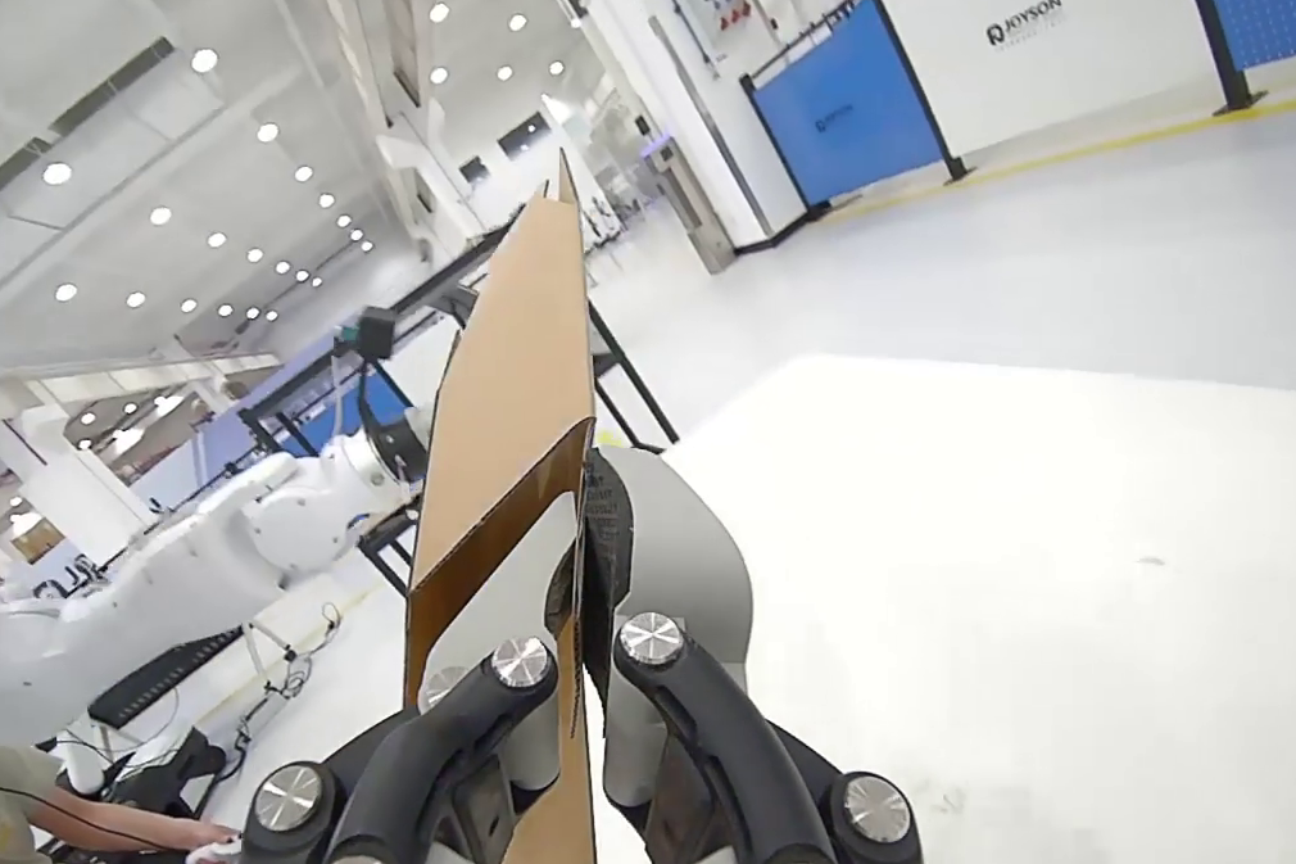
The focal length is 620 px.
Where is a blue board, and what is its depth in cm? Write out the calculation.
Pixel: (843, 116)
Edge pixels: (813, 47), (872, 181)
Size in pixels = √((872 - 813)² + (181 - 47)²) = 146 px
True size ≈ 86.7 cm
Depth = focal length · true size / size in pixels = 620 · 86.7 / 146 = 368.2 cm
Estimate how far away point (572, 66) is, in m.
5.38
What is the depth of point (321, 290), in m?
5.86
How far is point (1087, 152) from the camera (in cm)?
270.2
